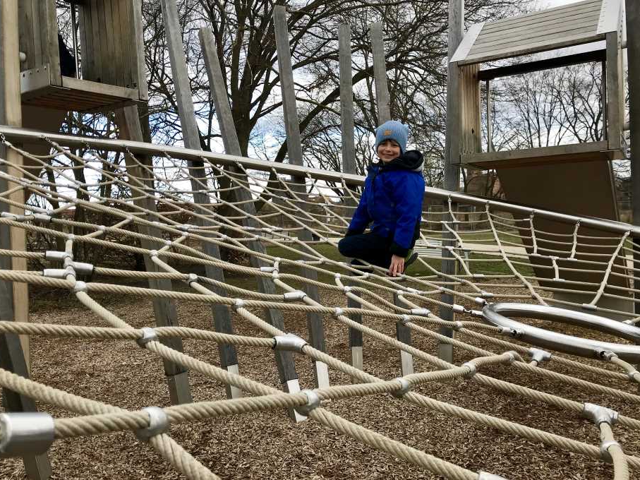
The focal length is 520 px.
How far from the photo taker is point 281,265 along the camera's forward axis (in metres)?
5.65

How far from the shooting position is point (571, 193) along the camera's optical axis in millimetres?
2686

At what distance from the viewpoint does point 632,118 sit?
8.44 feet

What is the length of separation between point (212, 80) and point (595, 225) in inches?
81.4

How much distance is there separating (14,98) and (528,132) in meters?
12.9

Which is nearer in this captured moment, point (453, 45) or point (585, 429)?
point (585, 429)

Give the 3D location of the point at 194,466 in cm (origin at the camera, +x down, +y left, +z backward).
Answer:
(21, 11, -47)

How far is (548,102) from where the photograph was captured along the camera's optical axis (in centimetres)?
1204

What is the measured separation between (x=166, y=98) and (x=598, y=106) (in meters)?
11.7

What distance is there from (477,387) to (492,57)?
1.61m

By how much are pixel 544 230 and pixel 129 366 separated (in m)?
2.41

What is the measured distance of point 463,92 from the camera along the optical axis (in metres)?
2.83

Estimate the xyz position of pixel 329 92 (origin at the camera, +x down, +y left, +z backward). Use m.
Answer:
(-1.83, -0.11, -6.47)

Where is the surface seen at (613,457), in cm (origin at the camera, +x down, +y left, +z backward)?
(29, -39, -70)

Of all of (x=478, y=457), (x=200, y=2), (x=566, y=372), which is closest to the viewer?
(x=478, y=457)

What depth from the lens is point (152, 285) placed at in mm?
2988

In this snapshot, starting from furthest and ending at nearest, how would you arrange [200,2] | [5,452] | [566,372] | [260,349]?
[200,2]
[260,349]
[566,372]
[5,452]

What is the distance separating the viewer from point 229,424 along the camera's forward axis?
1.99 meters

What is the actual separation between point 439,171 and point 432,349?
21.9 feet

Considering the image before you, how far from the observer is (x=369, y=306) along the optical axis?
1.31 metres

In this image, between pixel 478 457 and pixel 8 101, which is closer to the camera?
pixel 478 457

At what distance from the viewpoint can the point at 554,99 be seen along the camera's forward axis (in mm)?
11661

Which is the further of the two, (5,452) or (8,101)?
(8,101)
